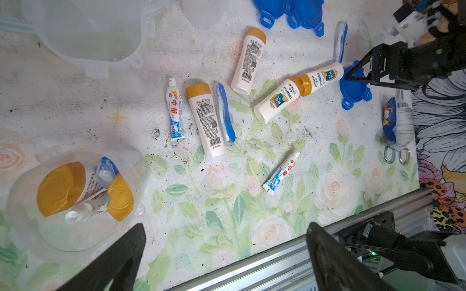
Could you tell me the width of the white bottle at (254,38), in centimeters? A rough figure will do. 4 centimeters
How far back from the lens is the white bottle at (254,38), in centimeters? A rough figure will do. 31 centimeters
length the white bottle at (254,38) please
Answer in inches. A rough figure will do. 5 inches
